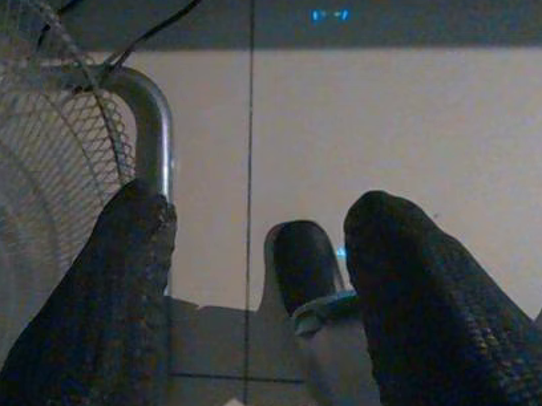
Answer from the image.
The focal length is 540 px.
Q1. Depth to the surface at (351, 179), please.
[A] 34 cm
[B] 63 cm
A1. B

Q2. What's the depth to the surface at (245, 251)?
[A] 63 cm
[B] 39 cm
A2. A

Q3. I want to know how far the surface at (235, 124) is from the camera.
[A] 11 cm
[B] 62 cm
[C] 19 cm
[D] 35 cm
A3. B

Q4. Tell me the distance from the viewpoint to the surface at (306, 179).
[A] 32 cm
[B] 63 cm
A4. B

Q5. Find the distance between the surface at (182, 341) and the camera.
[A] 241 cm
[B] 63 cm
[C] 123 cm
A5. B

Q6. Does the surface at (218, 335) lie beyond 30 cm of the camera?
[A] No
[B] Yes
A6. B

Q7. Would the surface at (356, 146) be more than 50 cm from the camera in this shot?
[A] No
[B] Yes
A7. B

